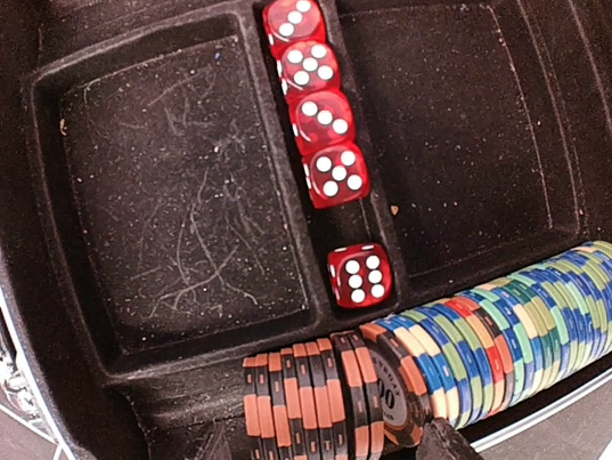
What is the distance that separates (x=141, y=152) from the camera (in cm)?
11.4

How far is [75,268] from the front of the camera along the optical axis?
0.105 m

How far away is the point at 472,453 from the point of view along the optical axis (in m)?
0.068

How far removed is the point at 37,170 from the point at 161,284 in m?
0.054

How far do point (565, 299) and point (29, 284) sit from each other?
0.494 feet

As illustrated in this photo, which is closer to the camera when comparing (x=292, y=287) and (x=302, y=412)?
(x=302, y=412)

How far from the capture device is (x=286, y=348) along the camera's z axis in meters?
0.107

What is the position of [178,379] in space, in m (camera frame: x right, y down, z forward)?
(-0.042, 0.048, 0.115)

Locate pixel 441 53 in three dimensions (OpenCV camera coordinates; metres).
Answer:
(0.047, -0.062, 0.120)

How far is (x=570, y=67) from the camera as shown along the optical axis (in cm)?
10.0

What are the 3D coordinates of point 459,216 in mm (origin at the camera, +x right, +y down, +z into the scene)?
(52, -5, 123)

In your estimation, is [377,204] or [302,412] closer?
[302,412]

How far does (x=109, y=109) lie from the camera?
4.41 inches

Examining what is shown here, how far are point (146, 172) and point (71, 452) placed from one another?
8.9cm

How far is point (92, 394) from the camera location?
9.9 centimetres

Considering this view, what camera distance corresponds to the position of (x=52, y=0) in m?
0.103

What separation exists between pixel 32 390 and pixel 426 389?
110mm

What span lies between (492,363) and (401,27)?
0.358ft

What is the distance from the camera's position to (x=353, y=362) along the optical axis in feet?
0.301
